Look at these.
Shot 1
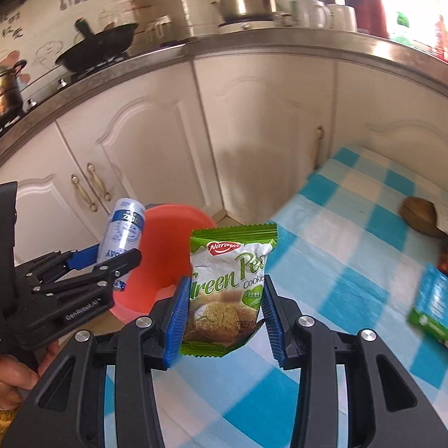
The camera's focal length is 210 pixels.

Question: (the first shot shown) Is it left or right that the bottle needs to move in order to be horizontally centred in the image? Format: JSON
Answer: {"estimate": "right"}

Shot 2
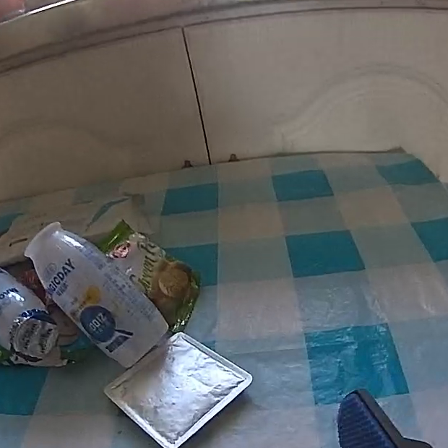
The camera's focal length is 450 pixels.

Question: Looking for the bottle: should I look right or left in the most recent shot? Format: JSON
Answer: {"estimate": "left"}

